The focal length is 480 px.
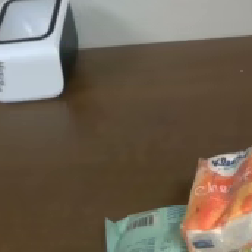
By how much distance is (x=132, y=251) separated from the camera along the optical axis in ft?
0.959

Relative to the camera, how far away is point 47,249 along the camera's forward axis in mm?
353

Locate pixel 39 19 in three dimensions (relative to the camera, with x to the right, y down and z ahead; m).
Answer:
(-0.099, -0.124, 0.562)

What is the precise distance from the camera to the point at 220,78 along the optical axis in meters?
0.515

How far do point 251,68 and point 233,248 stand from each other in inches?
12.21

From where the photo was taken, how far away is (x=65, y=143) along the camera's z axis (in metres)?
0.466

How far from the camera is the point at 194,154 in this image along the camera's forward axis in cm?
41.0

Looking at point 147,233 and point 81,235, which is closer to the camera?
point 147,233

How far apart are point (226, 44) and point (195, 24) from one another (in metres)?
0.051

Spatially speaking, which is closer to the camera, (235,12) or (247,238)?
(247,238)

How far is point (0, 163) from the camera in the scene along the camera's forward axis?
456mm

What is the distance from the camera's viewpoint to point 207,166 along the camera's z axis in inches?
11.98

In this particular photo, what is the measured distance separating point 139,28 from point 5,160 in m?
0.262

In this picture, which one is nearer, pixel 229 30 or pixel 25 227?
pixel 25 227

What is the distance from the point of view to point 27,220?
0.383m

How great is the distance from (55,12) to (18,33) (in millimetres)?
49

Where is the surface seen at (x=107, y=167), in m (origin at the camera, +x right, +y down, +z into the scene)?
(-0.014, 0.035, 0.419)

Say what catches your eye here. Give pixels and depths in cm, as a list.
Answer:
- orange packet (233, 195): 26.6 cm
